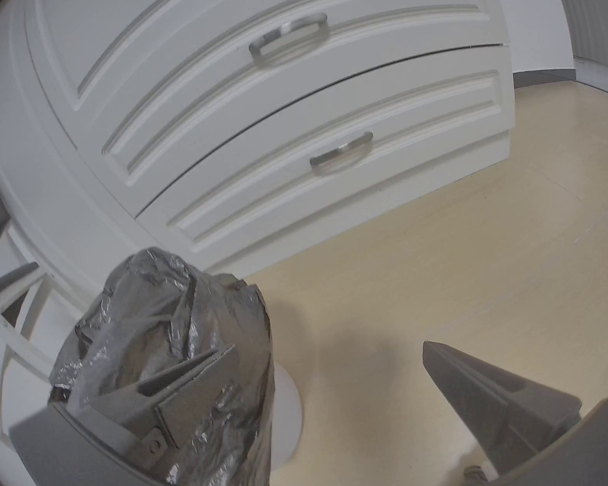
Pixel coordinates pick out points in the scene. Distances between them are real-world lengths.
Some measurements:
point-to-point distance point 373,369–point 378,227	25.7 cm.
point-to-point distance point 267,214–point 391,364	30.7 cm.
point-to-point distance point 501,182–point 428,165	17.3 cm.
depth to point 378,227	37.8 cm.
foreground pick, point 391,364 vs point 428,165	Point 391,364.
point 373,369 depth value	21.6 cm.
